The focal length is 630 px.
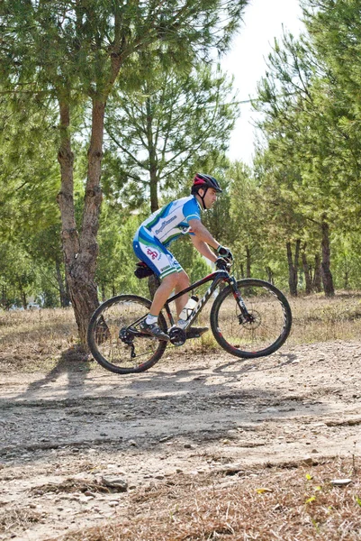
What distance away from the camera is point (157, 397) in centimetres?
564

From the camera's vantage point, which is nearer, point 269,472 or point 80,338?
point 269,472

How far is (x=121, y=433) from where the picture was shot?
418 centimetres

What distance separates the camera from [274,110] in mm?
18750

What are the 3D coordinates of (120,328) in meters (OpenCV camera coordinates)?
(-0.74, 0.71, 7.77)

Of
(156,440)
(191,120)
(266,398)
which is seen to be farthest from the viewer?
(191,120)

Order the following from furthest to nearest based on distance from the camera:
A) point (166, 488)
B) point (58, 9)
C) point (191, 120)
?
point (191, 120), point (58, 9), point (166, 488)

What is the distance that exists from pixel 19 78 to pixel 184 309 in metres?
4.42

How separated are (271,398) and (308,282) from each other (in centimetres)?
2978

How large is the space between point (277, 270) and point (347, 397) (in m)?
48.6

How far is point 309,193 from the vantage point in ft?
57.8

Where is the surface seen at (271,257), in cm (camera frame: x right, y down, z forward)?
(610, -88, 4256)

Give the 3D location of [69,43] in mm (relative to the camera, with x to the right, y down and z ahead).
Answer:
(-1475, -3016, 8445)

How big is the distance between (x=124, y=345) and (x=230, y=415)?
2.95 m

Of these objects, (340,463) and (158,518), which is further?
(340,463)

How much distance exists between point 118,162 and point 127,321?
1114 centimetres

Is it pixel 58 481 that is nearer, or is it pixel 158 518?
pixel 158 518

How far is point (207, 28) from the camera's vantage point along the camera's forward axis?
9367 millimetres

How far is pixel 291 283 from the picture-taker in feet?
105

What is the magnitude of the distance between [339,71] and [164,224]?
6.92 metres

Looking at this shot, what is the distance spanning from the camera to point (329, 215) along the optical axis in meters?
19.4

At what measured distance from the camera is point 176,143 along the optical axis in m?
17.7

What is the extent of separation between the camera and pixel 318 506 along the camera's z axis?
2527mm
